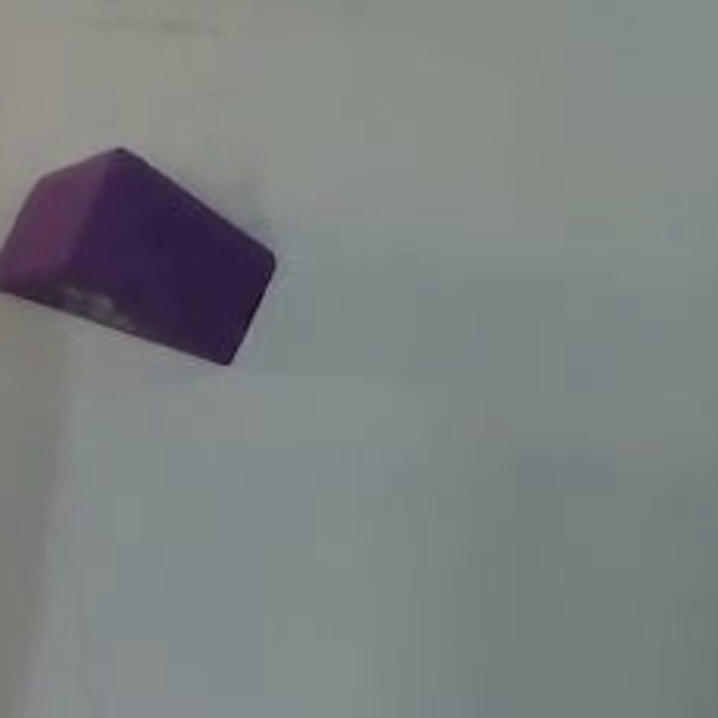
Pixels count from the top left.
**Question:** How long is it, the purple block at <110, 245>, in cm? Answer in a sentence.
**Answer:** The span of the purple block at <110, 245> along its longest direction is 5.7 cm.

**Question:** Grasp planning: width of the purple block at <110, 245>, in cm? Answer in a sentence.
**Answer:** In reality, the purple block at <110, 245> is 3.3 cm wide.

**Question:** Say the depth of the purple block at <110, 245>. [cm] Answer in a sentence.
**Answer:** Seen from the camera, the purple block at <110, 245> lies at a depth of 39.6 cm.

